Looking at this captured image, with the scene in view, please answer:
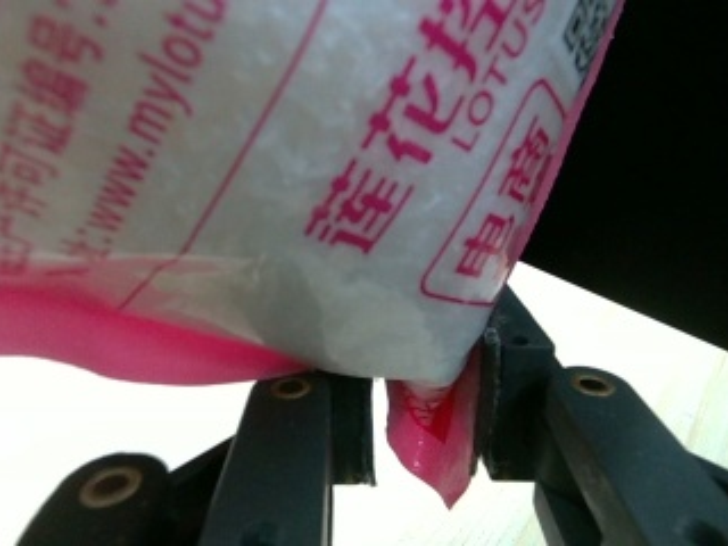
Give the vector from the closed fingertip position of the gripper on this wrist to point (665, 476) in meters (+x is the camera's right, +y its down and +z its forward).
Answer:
(0.022, 0.015, -0.060)

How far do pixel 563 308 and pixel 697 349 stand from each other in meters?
0.081

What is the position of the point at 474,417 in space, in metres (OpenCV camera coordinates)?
(0.018, 0.024, 0.081)

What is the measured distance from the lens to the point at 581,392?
7.0cm

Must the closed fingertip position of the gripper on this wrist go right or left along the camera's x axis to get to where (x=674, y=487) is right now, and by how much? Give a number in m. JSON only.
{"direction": "right", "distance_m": 0.022}

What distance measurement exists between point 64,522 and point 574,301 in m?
0.319

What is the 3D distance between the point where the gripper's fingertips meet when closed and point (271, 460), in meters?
0.061

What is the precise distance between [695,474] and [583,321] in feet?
0.883

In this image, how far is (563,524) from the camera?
0.226 feet

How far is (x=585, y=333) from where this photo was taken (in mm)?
292

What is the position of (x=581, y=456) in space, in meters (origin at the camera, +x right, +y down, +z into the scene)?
(0.027, 0.023, 0.060)

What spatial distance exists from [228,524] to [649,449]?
4.8cm

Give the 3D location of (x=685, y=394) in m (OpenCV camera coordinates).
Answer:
(0.167, 0.063, 0.253)

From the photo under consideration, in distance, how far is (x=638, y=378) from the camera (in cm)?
25.9

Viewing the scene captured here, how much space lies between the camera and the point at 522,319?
8.3 cm

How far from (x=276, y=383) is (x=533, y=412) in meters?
0.041

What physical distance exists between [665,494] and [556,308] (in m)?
0.276

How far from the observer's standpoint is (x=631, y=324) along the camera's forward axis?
30.8 centimetres

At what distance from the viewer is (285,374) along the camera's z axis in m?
0.073

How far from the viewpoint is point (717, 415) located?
0.791ft

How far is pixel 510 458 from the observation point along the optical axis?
8.1cm
